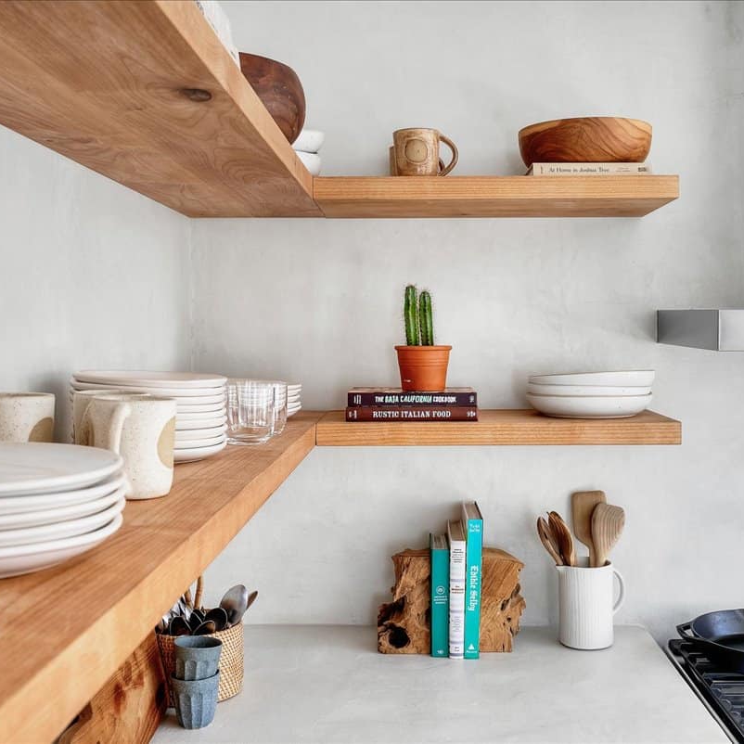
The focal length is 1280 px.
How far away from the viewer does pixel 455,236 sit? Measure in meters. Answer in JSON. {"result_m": 2.61}
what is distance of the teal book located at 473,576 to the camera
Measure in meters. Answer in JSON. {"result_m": 2.45}
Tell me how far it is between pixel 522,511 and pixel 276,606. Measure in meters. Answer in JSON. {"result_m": 0.54}
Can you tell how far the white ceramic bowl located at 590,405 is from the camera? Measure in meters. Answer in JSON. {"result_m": 2.38}
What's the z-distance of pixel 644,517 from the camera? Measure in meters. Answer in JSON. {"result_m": 2.63}
